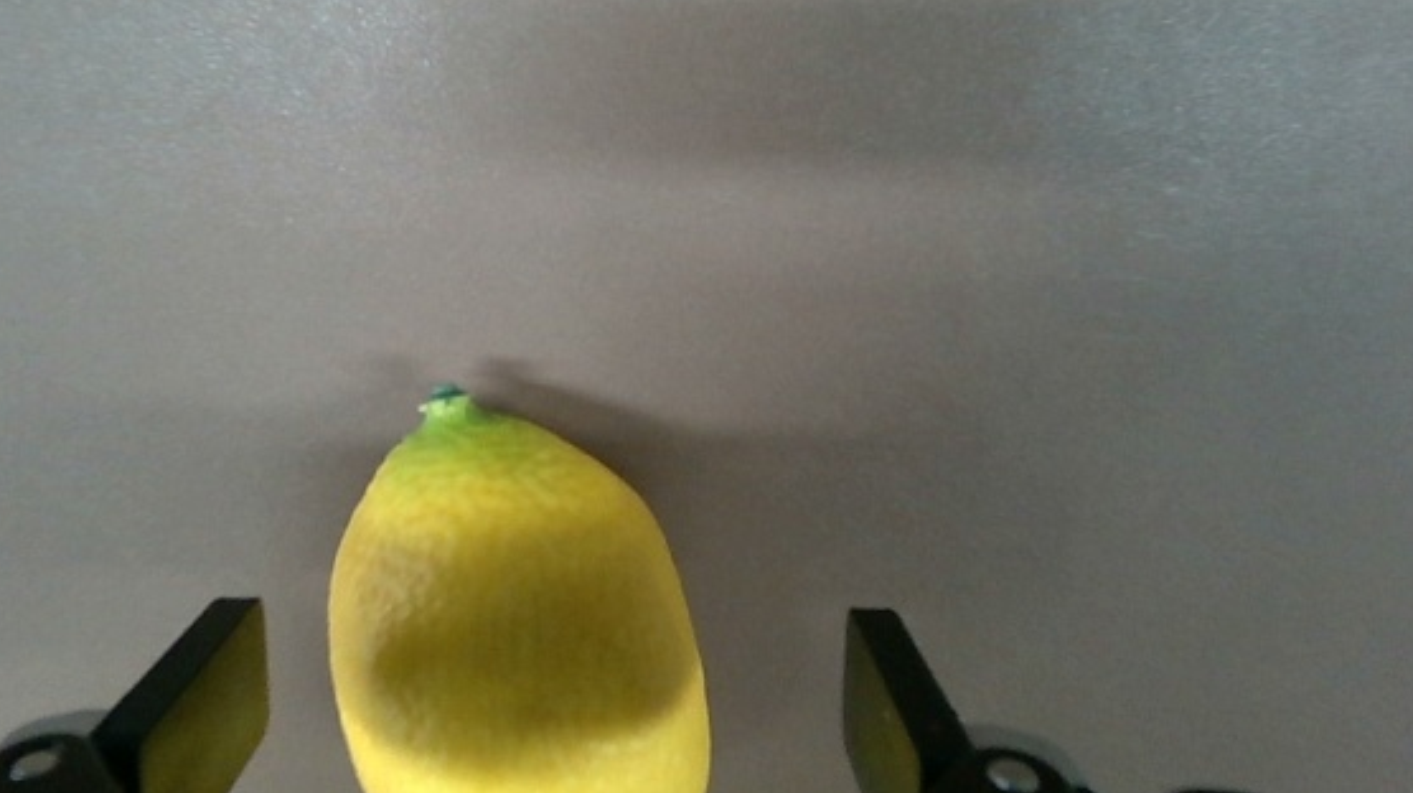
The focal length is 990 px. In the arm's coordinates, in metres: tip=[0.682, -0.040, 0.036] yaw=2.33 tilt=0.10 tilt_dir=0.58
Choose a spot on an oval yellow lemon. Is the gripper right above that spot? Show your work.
Oval yellow lemon: pixel (522, 667)
Going straight down, the gripper lands at: (556, 655)
Gap right in the picture ≈ -0.004 m
Gap up in the picture ≈ 0.008 m
Picture right, in the arm's axes = (cos(yaw), sin(yaw)) = (cos(2.33), sin(2.33)) = (-0.688, 0.725)
Picture up, in the arm's axes = (-sin(yaw), cos(yaw)) = (-0.725, -0.688)
Move = gap right × picture right + gap up × picture up = -0.004 × (-0.688, 0.725) + 0.008 × (-0.725, -0.688) = (-0.003, -0.008) m
Target = tip + move = (0.682, -0.040) + (-0.003, -0.008) = (0.679, -0.048) m
Distance to move = √((-0.003)² + (-0.008)²) = 0.009 m
Lined up (within 0.02 m)? 0.009 < 0.02, so yes
